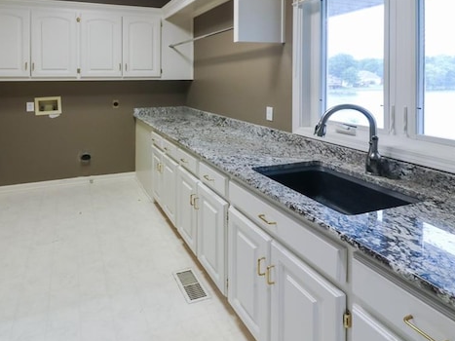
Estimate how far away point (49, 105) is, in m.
4.484
